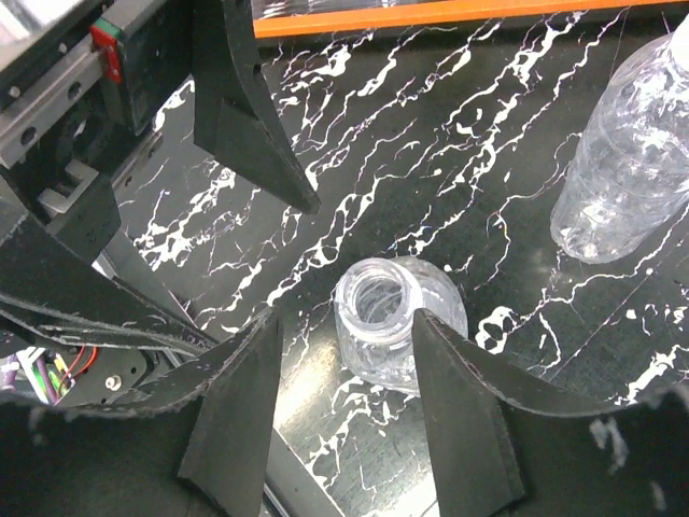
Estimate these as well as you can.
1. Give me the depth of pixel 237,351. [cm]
About 10.3 cm.
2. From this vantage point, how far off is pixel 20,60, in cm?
About 11.1 cm.
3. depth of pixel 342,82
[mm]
About 438 mm.
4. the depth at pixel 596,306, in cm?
About 31.3 cm.
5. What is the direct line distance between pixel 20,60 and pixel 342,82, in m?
About 0.363 m.
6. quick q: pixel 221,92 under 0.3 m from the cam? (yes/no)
Yes.
